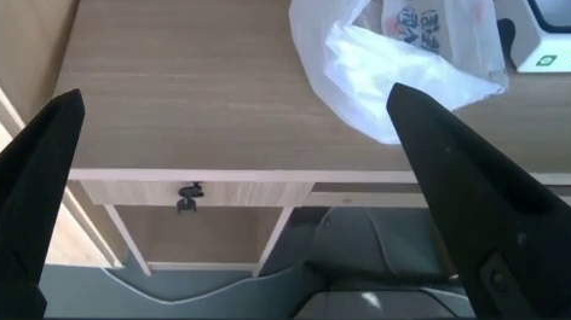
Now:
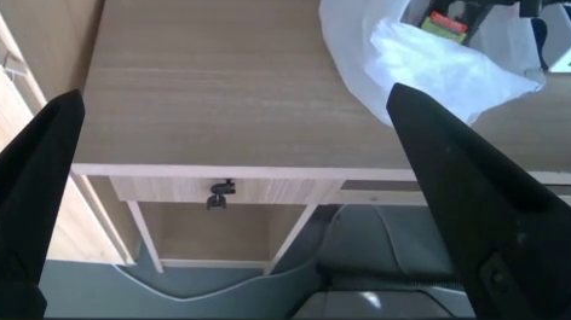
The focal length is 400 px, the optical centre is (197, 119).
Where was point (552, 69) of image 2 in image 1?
[520, 69]
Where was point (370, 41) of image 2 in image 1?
[326, 44]
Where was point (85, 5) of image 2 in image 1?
[57, 10]
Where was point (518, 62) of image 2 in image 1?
[484, 63]
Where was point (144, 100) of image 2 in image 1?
[112, 105]
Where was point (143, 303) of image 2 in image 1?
[134, 306]
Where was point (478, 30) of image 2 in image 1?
[447, 32]
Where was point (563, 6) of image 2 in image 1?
[529, 5]
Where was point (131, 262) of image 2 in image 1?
[118, 265]
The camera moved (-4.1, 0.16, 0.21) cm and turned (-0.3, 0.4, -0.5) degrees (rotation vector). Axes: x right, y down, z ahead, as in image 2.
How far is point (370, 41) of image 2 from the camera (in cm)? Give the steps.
Match in image 1: (326, 44)
Lens distortion: small
Without the rotation = (326, 44) rotated by (0.3, -0.4, 0.5) degrees = (324, 43)
Disparity in x = 324 − 370 = -46 px
Pixels from centre = 324 − 197 = 127 px
Depth = (focal length × move right − pixels from centre × move ahead) ÷ disparity = (400 × (-4.1) − 127 × 0.21) ÷ (-46) = (-1640 − 26.67) ÷ (-46) = -1666.67 ÷ (-46) = 36.2 cm
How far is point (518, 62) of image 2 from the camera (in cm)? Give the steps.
Match in image 1: (484, 63)
Lens distortion: small
Without the rotation = (484, 63) rotated by (0.3, -0.4, 0.5) degrees = (480, 64)
Disparity in x = 480 − 518 = -38 px
Pixels from centre = 480 − 197 = 283 px
Depth = (focal length × move right − pixels from centre × move ahead) ÷ disparity = (400 × (-4.1) − 283 × 0.21) ÷ (-38) = (-1640 − 59.43) ÷ (-38) = -1699.43 ÷ (-38) = 44.7 cm
